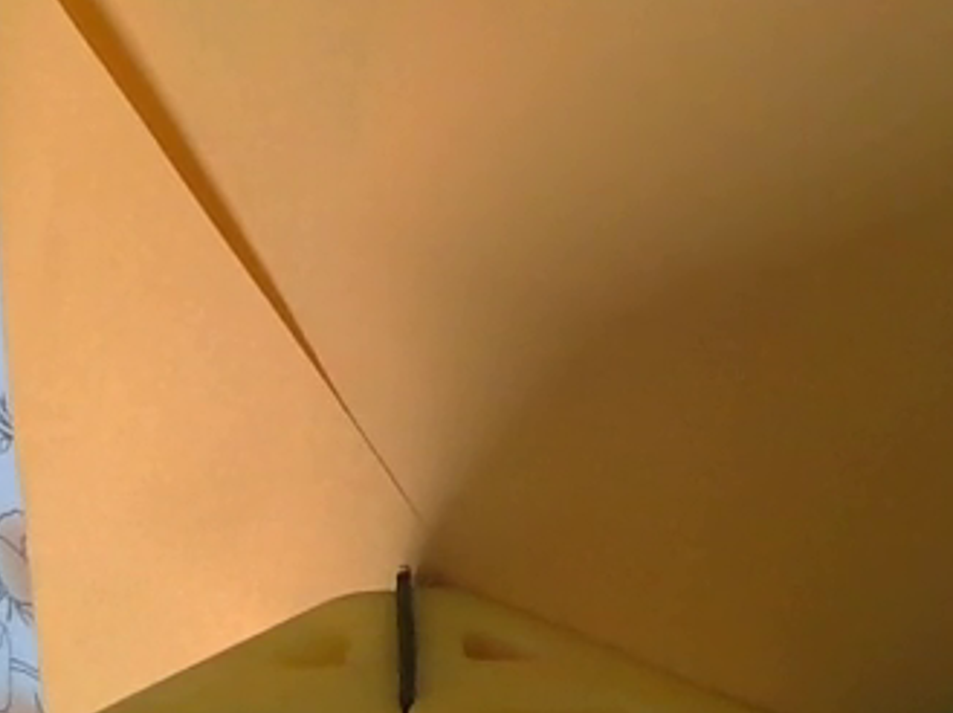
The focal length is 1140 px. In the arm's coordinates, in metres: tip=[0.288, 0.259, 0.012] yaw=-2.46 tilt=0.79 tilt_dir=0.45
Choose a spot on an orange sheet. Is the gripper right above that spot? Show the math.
Orange sheet: at (658, 21)
Where the gripper would land: (423, 637)
Gap right in the image ~ 0.021 m
Gap up in the image ~ 0.053 m
Image right, in the arm's axes = (cos(yaw), sin(yaw)) = (cos(-2.46), sin(-2.46)) = (-0.777, -0.630)
Image up, in the arm's axes = (-sin(yaw), cos(yaw)) = (0.630, -0.777)
Move = gap right * image right + gap up * image up = 0.021 * (-0.777, -0.630) + 0.053 * (0.630, -0.777) = (0.017, -0.054) m
Target = tip + move = (0.288, 0.259) + (0.017, -0.054) = (0.305, 0.205) m
Length of the move = sqrt(0.017**2 + (-0.054)**2) = 0.057 m
Lined up (within 0.02 m)? 0.057 >= 0.02, so no
